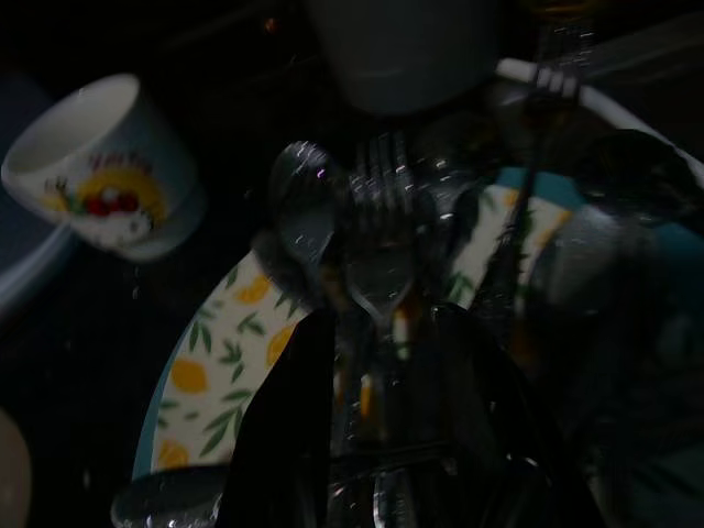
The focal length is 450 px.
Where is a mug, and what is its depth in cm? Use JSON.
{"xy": [99, 165], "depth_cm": 23.0}
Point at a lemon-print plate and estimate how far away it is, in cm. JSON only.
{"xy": [235, 336], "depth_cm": 19.3}
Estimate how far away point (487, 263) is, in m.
0.169
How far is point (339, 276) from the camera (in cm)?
16.8
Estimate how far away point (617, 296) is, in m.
0.128
